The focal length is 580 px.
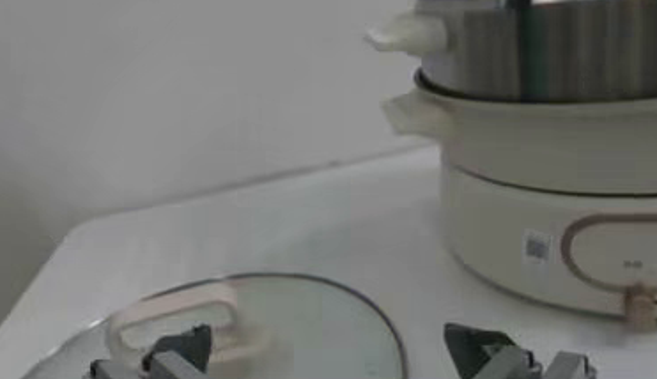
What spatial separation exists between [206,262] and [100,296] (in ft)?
0.339

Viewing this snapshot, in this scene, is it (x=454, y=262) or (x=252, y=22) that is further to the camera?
(x=252, y=22)

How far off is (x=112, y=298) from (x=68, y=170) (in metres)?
0.270

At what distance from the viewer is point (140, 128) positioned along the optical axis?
0.718 metres

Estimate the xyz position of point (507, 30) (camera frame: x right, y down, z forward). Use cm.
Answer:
(10.3, -9.2, 34.4)

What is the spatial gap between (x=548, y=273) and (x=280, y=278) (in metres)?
0.222

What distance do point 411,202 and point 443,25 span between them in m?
0.252

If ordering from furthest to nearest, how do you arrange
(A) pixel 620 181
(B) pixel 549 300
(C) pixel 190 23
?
(C) pixel 190 23 > (B) pixel 549 300 > (A) pixel 620 181

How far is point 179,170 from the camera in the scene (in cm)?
74.3

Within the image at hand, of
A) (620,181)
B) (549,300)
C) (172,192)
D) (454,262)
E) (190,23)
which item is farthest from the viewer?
(172,192)

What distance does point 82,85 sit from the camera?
693mm

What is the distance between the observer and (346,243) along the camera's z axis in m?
0.551

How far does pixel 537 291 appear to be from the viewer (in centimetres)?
39.6

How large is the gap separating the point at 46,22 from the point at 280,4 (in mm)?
274

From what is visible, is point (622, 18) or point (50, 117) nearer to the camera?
point (622, 18)

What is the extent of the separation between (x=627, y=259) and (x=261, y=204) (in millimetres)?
419

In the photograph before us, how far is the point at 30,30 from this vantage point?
665 millimetres

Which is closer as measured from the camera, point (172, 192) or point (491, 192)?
point (491, 192)

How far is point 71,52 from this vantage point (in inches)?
26.70

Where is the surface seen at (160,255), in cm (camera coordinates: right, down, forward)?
(-17.5, 6.9, 59.5)

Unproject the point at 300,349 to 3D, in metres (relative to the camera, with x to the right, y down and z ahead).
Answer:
(-0.020, 0.112, 0.406)

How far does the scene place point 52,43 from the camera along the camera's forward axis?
2.207ft

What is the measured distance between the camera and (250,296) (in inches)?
19.04
